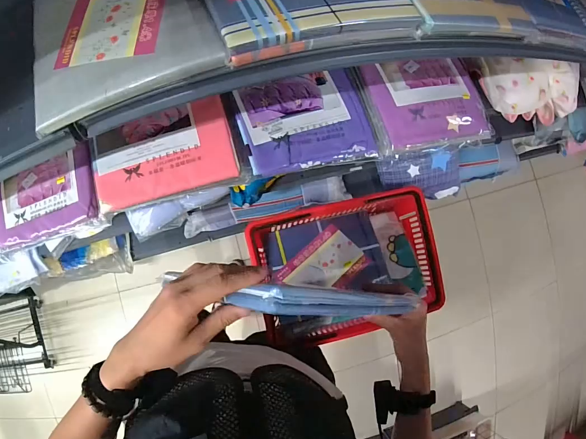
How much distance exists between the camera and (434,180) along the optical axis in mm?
1004

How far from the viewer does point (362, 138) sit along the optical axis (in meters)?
0.686

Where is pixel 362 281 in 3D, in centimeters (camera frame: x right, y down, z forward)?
(17.3, 14.6, 83.1)

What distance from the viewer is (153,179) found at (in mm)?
596

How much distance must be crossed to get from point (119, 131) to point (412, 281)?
772mm

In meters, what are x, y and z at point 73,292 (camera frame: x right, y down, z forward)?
(-1.041, 0.343, 1.384)

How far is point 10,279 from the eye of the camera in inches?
35.29

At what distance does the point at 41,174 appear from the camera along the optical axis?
593mm

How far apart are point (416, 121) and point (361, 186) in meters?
0.861

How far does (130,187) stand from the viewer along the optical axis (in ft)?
1.932

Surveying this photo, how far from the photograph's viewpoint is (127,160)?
23.30 inches

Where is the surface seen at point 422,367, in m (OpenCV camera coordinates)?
(0.209, 0.215, 0.471)

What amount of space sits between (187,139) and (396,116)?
1.354 feet

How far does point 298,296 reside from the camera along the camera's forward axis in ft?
1.029

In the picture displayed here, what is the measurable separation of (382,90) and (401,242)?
0.426 metres

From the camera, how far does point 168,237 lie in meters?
1.338

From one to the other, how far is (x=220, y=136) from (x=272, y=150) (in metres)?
0.100

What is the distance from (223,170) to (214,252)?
2.913 ft
